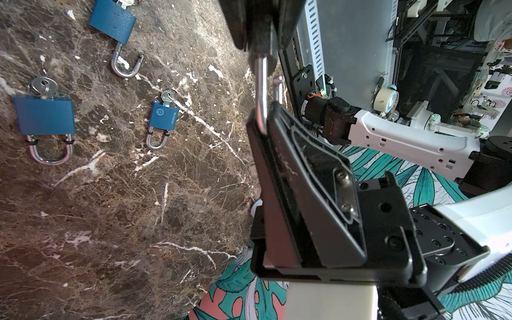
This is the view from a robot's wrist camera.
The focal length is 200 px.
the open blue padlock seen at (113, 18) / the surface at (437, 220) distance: 39.9 centimetres.
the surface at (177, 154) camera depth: 36.7 centimetres.
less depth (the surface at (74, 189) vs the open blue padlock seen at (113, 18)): The open blue padlock seen at (113, 18).
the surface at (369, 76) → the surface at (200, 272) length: 78.6 centimetres.
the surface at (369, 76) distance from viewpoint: 66.8 centimetres.
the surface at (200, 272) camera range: 55.0 centimetres.
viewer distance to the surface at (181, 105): 33.4 centimetres.
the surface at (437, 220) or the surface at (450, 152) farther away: The surface at (450, 152).
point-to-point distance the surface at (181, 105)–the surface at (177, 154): 8.4 centimetres.
